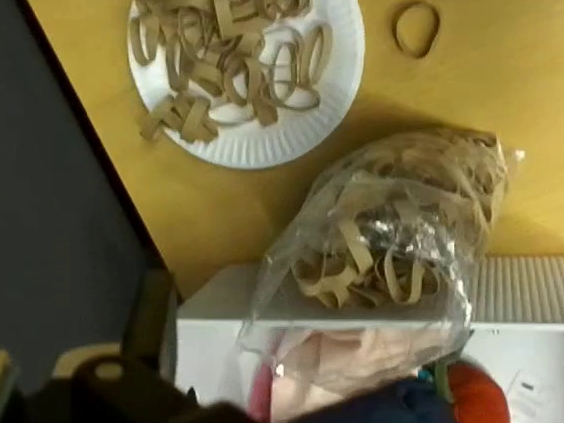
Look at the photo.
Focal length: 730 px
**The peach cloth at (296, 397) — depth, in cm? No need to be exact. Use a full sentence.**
In this image, the depth of the peach cloth at (296, 397) is roughly 67cm.

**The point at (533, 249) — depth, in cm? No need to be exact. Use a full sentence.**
In this image, the depth of the point at (533, 249) is roughly 66cm.

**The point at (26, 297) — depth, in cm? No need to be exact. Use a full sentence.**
In this image, the depth of the point at (26, 297) is roughly 64cm.

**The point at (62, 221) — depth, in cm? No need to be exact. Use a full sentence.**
In this image, the depth of the point at (62, 221) is roughly 71cm.

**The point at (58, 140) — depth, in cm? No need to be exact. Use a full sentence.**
In this image, the depth of the point at (58, 140) is roughly 75cm.

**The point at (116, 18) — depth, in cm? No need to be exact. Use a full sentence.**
In this image, the depth of the point at (116, 18) is roughly 71cm.

